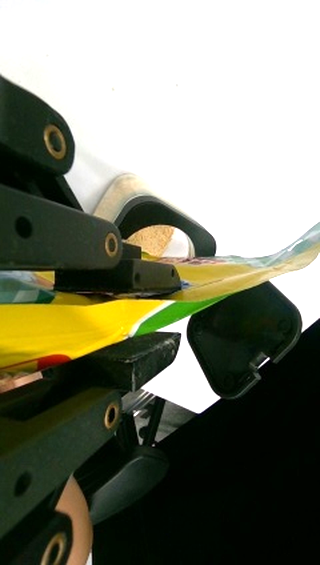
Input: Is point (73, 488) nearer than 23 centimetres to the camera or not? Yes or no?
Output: No.
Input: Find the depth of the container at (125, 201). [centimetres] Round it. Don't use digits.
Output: Nineteen centimetres.
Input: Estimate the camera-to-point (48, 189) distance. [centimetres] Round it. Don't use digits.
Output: Seven centimetres.
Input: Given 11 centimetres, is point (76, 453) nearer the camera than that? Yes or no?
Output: Yes.
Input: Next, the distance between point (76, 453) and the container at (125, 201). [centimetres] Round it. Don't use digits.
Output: Sixteen centimetres.
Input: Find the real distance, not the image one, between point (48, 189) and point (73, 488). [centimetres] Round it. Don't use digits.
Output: Thirty-six centimetres.
